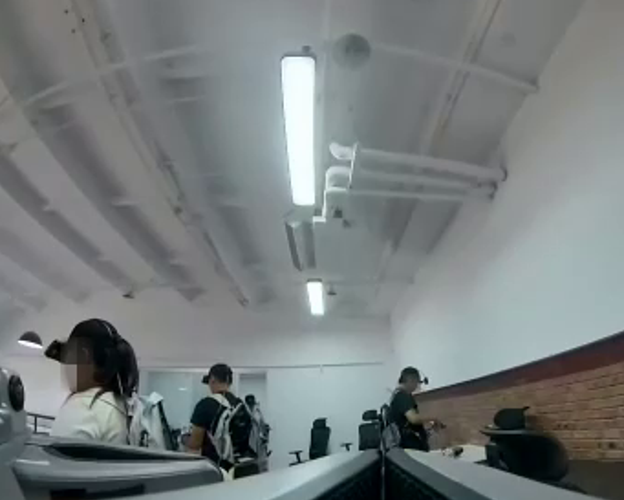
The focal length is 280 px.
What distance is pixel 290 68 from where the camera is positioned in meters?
1.47

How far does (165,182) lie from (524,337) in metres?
3.46

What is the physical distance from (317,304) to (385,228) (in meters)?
1.73

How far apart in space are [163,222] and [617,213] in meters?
4.47

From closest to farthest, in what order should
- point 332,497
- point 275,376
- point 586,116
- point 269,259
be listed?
point 332,497 < point 586,116 < point 269,259 < point 275,376

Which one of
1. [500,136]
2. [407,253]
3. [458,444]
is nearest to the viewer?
[500,136]

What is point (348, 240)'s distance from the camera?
2653 millimetres

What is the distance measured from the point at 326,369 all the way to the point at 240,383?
174.7cm

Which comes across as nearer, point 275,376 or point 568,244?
point 568,244

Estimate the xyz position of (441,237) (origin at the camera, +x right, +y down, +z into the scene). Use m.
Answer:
(1.477, -0.195, 2.989)

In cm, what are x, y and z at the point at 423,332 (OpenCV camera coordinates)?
(151.4, 111.0, 345.1)

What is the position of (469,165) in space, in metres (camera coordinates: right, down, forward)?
(1.102, -0.668, 1.820)

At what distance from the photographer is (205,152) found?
269.1cm

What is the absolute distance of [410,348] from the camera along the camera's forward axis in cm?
399.0

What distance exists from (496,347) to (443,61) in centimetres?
207.3

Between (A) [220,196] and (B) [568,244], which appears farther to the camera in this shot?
(A) [220,196]

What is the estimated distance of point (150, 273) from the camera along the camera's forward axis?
15.803 ft

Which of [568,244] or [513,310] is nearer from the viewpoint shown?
[568,244]

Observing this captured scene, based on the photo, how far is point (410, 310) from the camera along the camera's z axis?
160.21 inches

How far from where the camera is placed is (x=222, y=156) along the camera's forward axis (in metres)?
2.73

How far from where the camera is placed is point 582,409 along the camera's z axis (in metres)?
0.90

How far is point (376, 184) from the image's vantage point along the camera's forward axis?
7.667 ft

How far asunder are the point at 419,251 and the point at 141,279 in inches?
190.05
